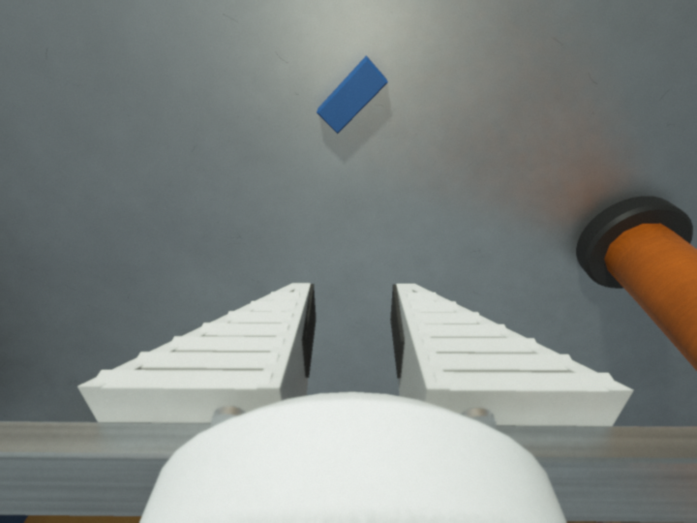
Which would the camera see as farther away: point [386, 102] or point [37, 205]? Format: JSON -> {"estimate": "point [37, 205]"}
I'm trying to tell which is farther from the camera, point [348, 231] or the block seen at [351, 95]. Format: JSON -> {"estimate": "point [348, 231]"}
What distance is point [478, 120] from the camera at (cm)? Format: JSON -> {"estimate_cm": 30.7}
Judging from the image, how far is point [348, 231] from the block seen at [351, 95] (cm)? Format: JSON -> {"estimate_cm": 12.5}
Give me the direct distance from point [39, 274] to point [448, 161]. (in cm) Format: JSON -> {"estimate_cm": 42.1}
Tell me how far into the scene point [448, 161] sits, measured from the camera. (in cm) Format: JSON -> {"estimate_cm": 32.6}
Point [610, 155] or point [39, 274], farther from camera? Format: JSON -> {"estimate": "point [39, 274]"}
